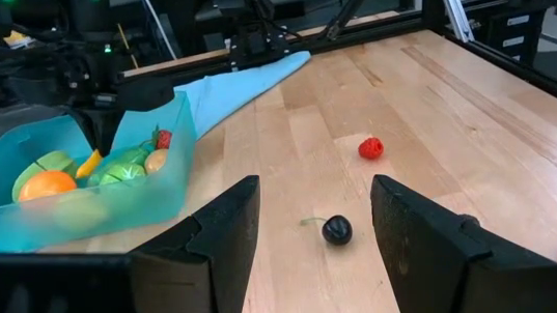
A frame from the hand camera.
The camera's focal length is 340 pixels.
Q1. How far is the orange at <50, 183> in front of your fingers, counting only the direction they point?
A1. It's 22.6 centimetres.

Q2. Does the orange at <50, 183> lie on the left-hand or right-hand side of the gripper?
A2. Left.

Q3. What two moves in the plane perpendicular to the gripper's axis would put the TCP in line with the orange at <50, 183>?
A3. Shift 27.1 centimetres left and 12.3 centimetres down.

